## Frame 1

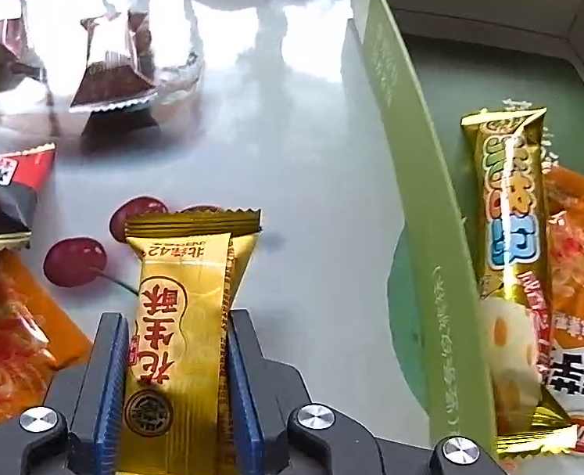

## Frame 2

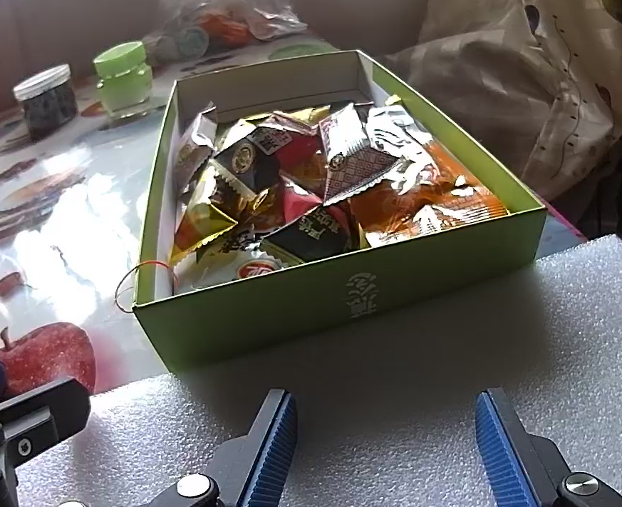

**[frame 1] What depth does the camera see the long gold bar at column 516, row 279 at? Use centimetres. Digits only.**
12.8

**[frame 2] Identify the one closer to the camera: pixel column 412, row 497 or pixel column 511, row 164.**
pixel column 412, row 497

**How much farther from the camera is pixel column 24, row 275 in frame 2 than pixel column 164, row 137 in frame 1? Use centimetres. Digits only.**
4.0

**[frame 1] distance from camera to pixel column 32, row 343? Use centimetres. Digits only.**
12.0

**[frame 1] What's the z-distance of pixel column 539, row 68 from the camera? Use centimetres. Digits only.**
22.4

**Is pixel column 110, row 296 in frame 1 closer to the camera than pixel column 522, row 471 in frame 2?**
Nope

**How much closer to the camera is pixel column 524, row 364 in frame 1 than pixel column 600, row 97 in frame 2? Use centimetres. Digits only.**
36.4

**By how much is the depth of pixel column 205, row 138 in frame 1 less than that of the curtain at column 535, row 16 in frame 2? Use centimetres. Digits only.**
30.4

